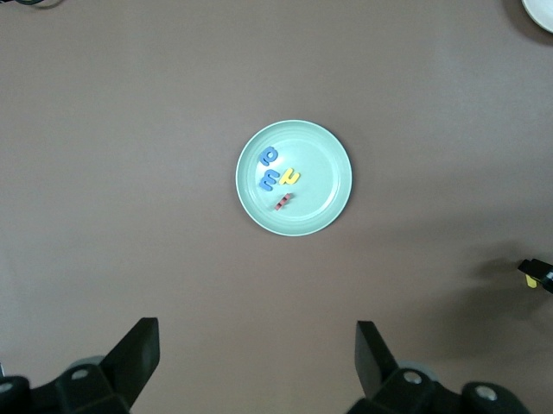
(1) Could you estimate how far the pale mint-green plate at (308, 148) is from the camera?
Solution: 0.585 metres.
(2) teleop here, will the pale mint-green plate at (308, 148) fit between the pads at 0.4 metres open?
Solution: Yep.
